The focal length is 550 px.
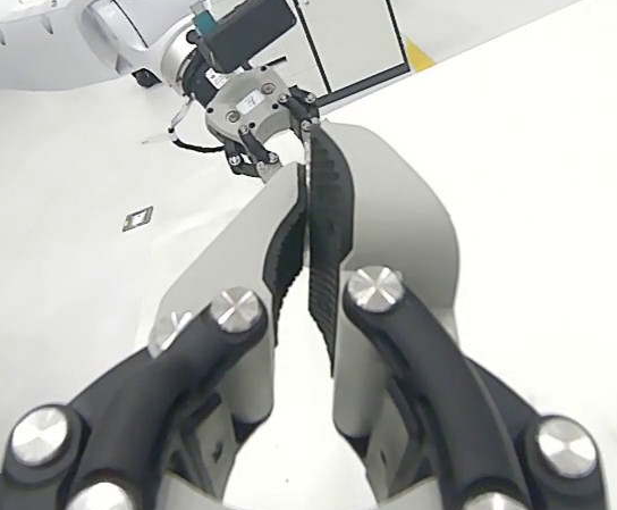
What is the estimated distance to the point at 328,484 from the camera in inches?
12.29

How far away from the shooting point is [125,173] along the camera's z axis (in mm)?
2598

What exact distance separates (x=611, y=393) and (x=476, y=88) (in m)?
0.363

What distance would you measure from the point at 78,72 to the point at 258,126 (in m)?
0.203

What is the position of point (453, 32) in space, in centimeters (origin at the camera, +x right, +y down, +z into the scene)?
(72.5, -107.9, 252.6)

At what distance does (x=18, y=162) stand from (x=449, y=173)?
11.859 feet

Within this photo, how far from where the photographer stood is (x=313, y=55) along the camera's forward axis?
229.3 cm

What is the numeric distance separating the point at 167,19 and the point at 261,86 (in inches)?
4.32

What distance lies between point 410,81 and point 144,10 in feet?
1.071

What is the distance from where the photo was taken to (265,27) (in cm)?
36.2

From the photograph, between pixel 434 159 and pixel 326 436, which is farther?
pixel 434 159

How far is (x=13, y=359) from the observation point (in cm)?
177.2

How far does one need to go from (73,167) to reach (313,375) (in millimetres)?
2932

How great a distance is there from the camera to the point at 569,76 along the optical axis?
1.635ft

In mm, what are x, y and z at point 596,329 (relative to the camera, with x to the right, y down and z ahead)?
(159, 40, 311)

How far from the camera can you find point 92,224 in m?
2.288

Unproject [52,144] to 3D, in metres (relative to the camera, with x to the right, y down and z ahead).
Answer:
(-1.682, -0.719, 3.418)

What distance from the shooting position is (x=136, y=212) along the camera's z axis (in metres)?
2.232

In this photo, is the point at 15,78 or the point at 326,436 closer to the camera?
the point at 326,436

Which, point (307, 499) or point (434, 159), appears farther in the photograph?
point (434, 159)

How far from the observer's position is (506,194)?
0.418m
